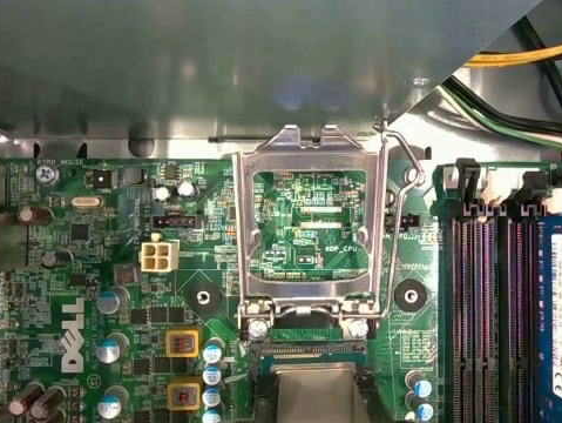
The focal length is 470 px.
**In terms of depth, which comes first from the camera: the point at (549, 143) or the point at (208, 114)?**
point at (208, 114)

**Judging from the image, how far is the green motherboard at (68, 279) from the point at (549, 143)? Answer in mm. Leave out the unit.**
183

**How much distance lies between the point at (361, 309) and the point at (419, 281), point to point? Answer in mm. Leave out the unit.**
24

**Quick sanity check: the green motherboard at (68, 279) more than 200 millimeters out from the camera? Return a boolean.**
false

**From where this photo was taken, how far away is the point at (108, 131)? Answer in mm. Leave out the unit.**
160

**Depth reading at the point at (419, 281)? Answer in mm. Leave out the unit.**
170

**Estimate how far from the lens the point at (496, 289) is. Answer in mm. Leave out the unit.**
168

